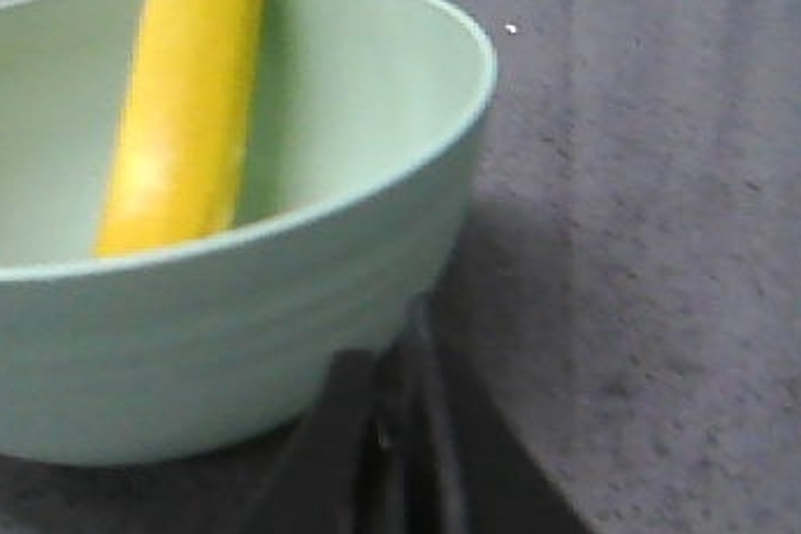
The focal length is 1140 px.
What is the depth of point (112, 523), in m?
0.299
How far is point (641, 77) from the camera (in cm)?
52.8
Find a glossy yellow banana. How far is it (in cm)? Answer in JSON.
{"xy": [182, 133], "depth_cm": 35.2}
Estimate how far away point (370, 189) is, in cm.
24.8
